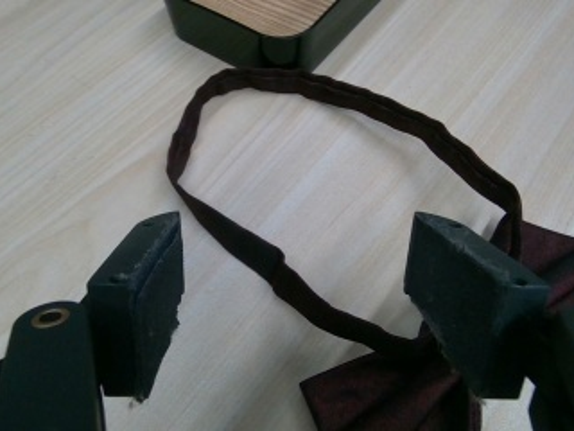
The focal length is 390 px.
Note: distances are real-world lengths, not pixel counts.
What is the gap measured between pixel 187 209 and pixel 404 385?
112 millimetres

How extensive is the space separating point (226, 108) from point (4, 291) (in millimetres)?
133

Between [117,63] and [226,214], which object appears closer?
[226,214]

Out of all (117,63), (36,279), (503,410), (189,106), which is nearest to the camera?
(503,410)

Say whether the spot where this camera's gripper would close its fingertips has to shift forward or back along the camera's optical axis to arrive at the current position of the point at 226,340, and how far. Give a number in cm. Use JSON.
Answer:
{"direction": "forward", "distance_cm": 3.5}

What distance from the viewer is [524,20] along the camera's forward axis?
0.758 ft

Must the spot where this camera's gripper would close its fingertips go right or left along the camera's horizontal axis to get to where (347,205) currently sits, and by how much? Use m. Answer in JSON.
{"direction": "right", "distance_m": 0.024}

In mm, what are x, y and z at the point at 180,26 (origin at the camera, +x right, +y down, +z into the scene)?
(-61, -108, 217)

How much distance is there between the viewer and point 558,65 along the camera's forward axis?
0.21 metres

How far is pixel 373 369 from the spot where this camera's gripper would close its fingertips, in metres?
0.06

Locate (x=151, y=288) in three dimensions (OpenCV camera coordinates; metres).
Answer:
(-0.026, 0.014, 0.074)

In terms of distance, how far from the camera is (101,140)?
19.4 centimetres

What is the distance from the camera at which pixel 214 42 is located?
0.21 meters

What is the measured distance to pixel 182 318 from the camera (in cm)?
15.3

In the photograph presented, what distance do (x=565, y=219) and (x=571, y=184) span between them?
0.77 inches

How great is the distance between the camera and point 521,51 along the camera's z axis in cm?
21.9

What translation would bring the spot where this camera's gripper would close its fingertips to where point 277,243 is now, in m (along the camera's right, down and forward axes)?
(-0.007, 0.004, 0.054)

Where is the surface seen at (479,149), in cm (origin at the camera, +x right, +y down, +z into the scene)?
(9.1, -3.1, 19.0)

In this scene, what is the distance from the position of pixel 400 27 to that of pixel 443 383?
19.2 cm

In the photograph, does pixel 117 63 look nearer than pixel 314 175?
No

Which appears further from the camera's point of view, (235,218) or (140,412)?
(235,218)

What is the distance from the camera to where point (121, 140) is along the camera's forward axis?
0.19 meters

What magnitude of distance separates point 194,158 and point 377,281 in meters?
0.10

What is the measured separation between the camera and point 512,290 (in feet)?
0.23

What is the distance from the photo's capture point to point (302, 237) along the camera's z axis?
0.17m

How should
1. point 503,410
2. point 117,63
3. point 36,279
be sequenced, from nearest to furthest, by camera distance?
point 503,410, point 36,279, point 117,63

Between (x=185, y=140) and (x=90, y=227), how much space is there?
2.37 inches
